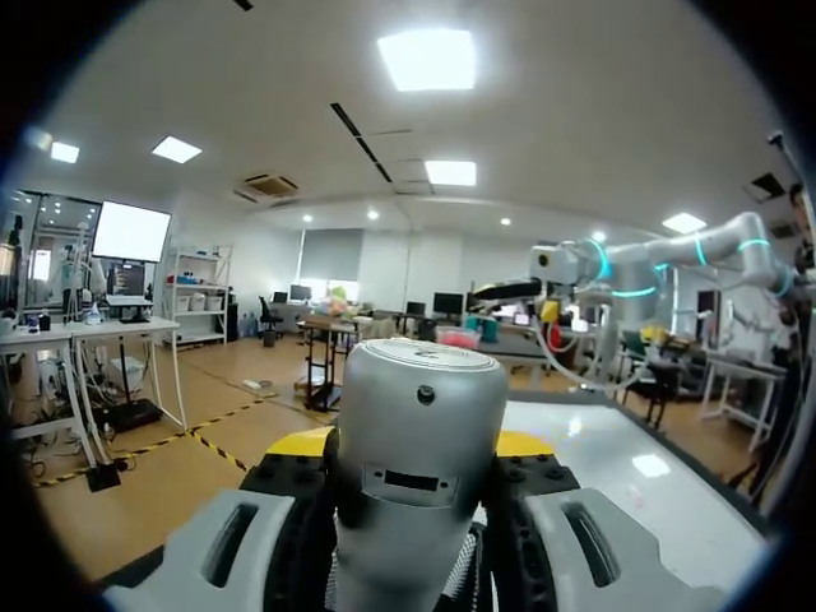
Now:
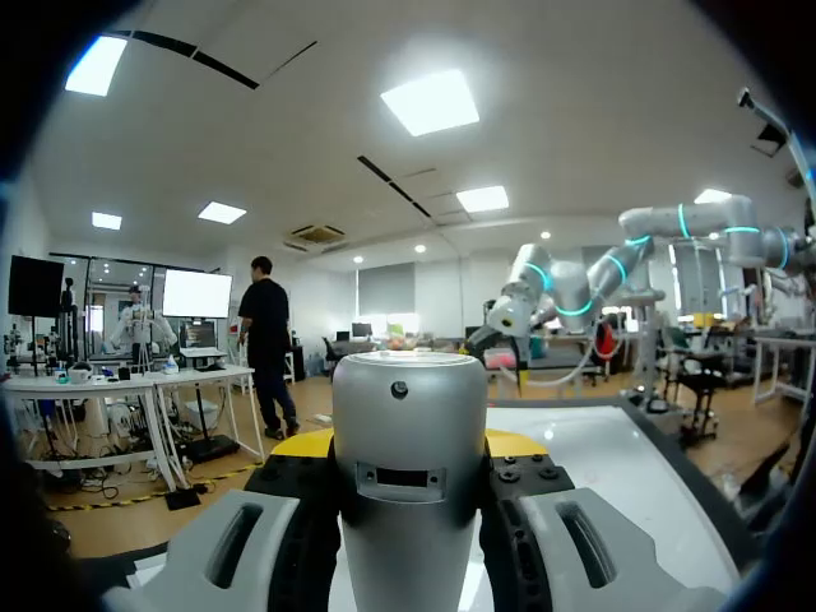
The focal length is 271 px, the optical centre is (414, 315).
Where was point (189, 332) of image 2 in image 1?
[117, 276]
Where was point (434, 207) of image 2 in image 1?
[397, 172]
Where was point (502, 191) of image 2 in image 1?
[473, 169]
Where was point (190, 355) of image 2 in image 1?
[115, 303]
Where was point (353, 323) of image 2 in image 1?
[293, 284]
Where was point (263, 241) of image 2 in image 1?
[213, 187]
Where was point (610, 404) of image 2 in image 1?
[601, 405]
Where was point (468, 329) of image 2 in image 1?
[410, 304]
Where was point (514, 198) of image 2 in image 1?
[483, 178]
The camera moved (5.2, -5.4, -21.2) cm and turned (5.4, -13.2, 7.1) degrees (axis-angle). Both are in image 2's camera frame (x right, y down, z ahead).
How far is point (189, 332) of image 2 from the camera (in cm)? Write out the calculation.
Same point in image 1: (117, 276)
Lens distortion: too large to triangulate
Estimated depth ≈ 156.3 cm
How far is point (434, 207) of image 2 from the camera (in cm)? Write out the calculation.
Same point in image 1: (397, 172)
Lens distortion: too large to triangulate
Estimated depth ≈ 349.5 cm
